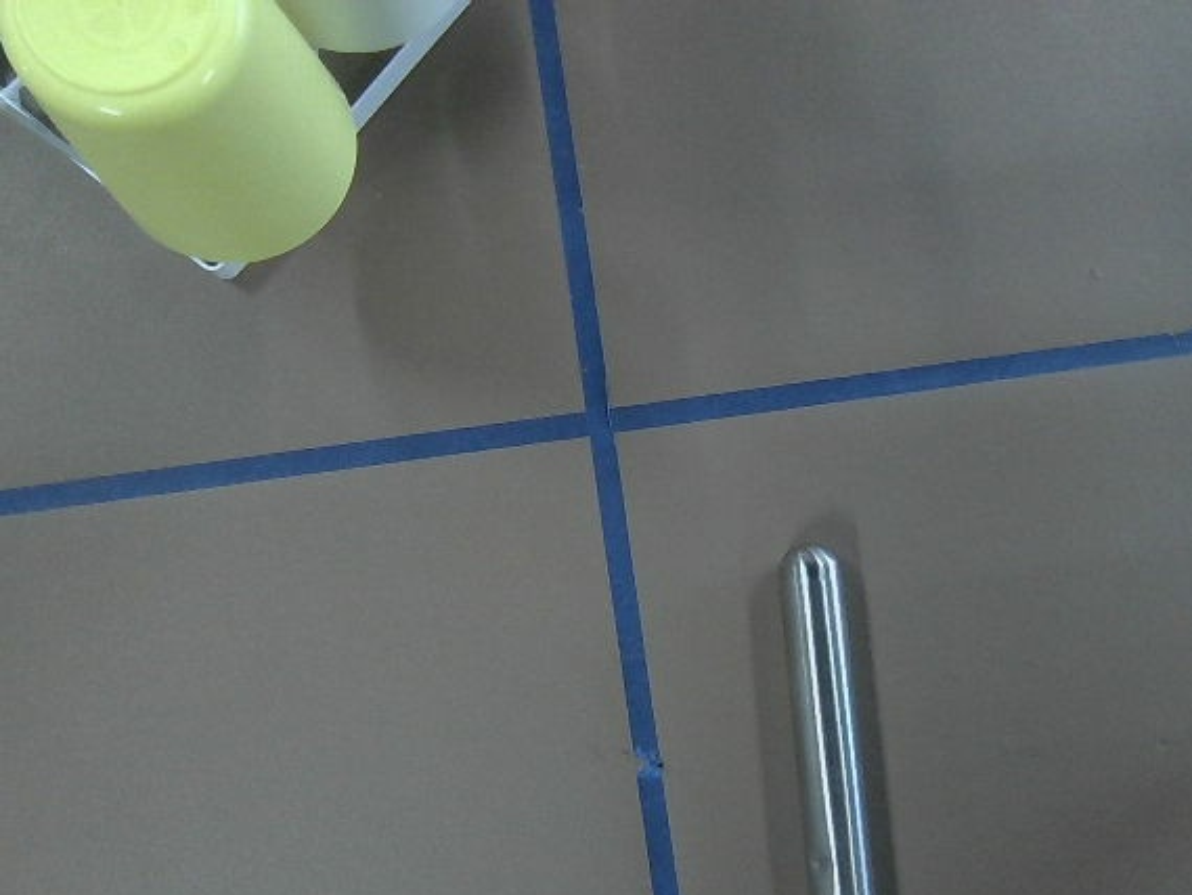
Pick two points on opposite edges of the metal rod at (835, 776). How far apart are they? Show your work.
True size ≈ 2.2 cm
Edges: (803, 780), (861, 774)
Apparent size = √((861 - 803)² + (780 - 774)²) = 58 px
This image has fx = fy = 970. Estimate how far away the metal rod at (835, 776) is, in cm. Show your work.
Distance from the camera = focal length · true size / apparent size = 970 · 2.2 / 58 = 36.8 cm
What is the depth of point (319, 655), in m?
0.376
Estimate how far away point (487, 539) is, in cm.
38.0
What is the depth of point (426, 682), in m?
0.378
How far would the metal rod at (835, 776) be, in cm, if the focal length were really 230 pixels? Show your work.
Distance from the camera = focal length · true size / apparent size = 230 · 2.2 / 58 = 8.7 cm
